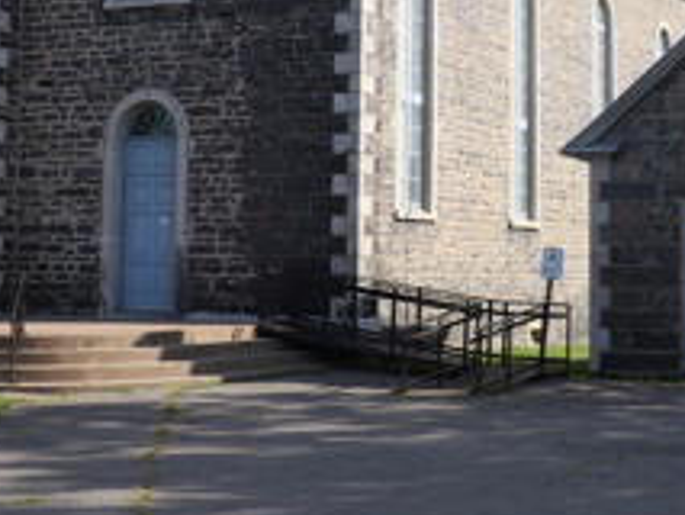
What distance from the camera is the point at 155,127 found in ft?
68.2

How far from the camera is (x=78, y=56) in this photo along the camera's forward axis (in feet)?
69.0

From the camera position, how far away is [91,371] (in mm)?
15794

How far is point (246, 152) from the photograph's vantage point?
1980 centimetres

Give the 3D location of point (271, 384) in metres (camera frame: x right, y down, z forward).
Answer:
(-0.73, 1.36, 16.27)

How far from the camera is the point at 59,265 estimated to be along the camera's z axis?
21.1 m

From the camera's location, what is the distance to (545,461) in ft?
35.4

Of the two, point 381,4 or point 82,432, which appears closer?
point 82,432

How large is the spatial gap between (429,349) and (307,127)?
3.36 m

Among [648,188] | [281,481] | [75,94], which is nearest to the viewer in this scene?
[281,481]

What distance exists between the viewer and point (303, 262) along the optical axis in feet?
63.2

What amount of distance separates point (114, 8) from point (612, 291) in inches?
314

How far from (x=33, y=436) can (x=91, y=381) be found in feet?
11.4

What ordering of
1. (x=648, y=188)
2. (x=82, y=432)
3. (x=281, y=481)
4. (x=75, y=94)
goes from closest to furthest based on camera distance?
(x=281, y=481)
(x=82, y=432)
(x=648, y=188)
(x=75, y=94)

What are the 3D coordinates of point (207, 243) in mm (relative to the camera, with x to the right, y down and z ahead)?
(-1766, -208, 20087)

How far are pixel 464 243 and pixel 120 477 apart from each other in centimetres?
1268

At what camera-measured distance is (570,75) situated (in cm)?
2686

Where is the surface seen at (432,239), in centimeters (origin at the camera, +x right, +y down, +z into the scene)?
(130, -25, 2126)

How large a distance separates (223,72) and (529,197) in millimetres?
7354

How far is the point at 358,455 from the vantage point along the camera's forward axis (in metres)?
11.2

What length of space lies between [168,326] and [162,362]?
1.55 meters

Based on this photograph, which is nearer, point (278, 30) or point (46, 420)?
point (46, 420)
